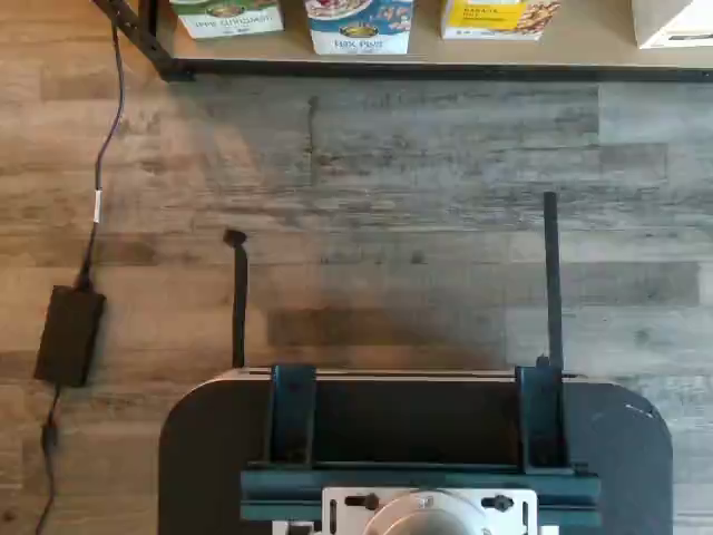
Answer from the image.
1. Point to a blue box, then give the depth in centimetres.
(x=358, y=27), 83 cm
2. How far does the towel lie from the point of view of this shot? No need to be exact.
no towel in view
